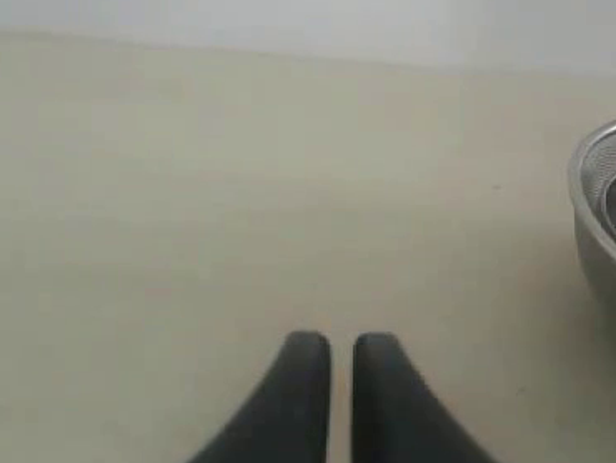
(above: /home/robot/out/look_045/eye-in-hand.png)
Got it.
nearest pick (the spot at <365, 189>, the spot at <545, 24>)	the spot at <365, 189>
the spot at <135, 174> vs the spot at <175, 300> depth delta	9.7 cm
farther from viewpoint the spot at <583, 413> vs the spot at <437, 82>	the spot at <437, 82>
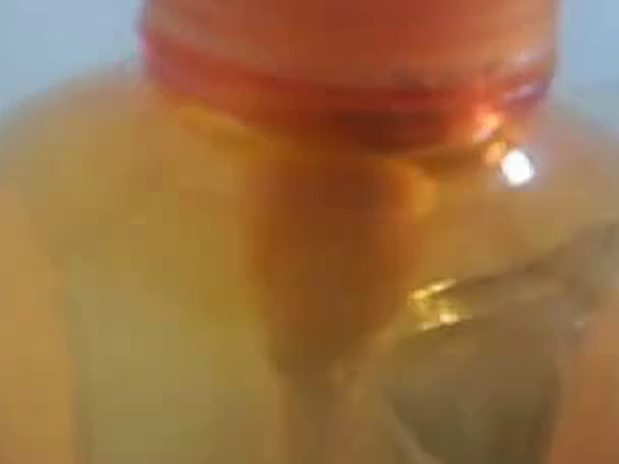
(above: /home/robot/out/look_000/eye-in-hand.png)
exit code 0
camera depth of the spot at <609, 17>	62.2 cm
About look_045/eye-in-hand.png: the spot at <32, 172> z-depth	48.7 cm
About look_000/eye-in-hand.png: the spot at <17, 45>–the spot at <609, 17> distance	35.7 cm
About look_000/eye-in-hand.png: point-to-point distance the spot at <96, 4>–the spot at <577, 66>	30.2 cm
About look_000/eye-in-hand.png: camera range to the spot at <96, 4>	53.7 cm
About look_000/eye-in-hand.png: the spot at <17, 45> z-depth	53.8 cm
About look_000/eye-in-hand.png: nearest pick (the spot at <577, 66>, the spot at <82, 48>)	the spot at <82, 48>
